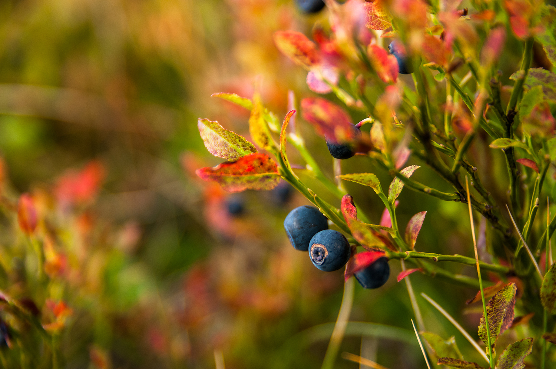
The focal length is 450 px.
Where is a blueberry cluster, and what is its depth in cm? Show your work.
Position in the image: (329, 245)
Endpoints: (285, 216), (383, 283)
Apparent size = sqrt((383 - 285)^2 + (283 - 216)^2) = 119 px
Real size: about 2.3 cm
Distance from the camera = focal length * real size / apparent size = 450 * 2.3 / 119 = 8.7 cm
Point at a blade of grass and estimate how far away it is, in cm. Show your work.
Position in the image: (525, 245)
Endpoints: (506, 204), (542, 279)
Apparent size = sqrt((542 - 506)^2 + (279 - 204)^2) = 83 px
Real size: about 1.5 cm
Distance from the camera = focal length * real size / apparent size = 450 * 1.5 / 83 = 8.1 cm
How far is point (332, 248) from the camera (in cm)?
8.1
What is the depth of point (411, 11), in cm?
6.3
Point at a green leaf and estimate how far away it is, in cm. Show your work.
Position in the image: (499, 313)
Endpoints: (485, 343), (512, 283)
Apparent size = sqrt((512 - 485)^2 + (343 - 283)^2) = 66 px
Real size: about 1.2 cm
Distance from the camera = focal length * real size / apparent size = 450 * 1.2 / 66 = 8.2 cm
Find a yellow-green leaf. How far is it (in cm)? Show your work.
Position in the image: (223, 141)
Endpoints: (197, 125), (247, 154)
Apparent size = sqrt((247 - 197)^2 + (154 - 125)^2) = 58 px
Real size: about 1.0 cm
Distance from the camera = focal length * real size / apparent size = 450 * 1.0 / 58 = 7.8 cm
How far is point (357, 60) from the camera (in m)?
0.066
